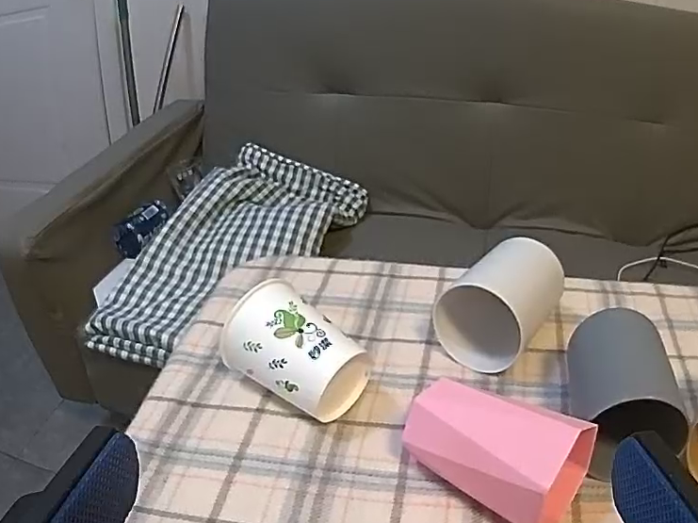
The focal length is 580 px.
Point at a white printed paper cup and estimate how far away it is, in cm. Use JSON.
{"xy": [277, 340], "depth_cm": 35.2}
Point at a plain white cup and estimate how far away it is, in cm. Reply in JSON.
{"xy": [486, 319], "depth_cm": 42.4}
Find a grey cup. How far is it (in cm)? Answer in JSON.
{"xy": [622, 383], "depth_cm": 30.3}
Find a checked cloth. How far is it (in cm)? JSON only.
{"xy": [266, 204], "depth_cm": 97.8}
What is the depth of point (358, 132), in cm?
107.0
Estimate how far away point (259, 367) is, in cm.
35.7
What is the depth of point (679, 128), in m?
0.943
